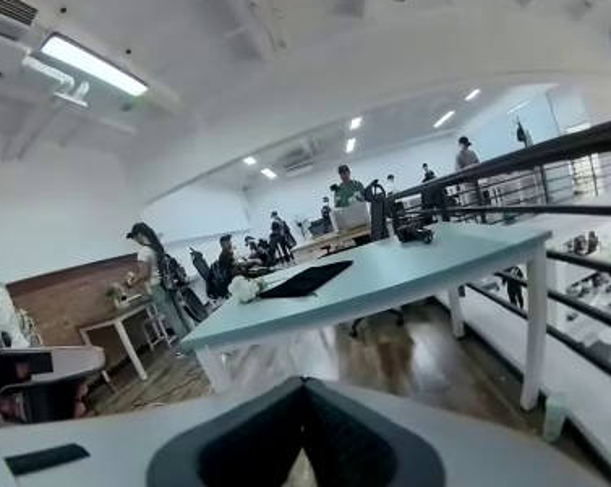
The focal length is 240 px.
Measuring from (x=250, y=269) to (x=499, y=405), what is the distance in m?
3.54

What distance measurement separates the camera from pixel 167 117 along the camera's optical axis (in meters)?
3.22

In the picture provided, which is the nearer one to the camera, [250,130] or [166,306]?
[166,306]

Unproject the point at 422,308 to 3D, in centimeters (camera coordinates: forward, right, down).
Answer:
(188.2, 97.4, 52.9)

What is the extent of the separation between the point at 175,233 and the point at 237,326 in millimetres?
4259

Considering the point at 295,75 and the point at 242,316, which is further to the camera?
the point at 295,75

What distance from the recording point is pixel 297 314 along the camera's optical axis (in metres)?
0.64

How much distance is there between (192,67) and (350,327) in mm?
3625

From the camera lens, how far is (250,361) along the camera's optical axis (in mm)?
1923

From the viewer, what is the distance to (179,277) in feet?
7.97

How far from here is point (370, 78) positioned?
9.357 ft

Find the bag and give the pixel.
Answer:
(305, 280)

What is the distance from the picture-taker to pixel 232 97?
3.08 meters

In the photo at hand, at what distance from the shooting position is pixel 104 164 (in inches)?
119.75

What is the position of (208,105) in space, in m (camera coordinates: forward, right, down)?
(3.132, -1.366, -1.977)

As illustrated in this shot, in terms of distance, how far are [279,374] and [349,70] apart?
354.5cm

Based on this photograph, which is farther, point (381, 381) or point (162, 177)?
point (162, 177)

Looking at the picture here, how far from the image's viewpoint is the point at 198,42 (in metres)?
2.33
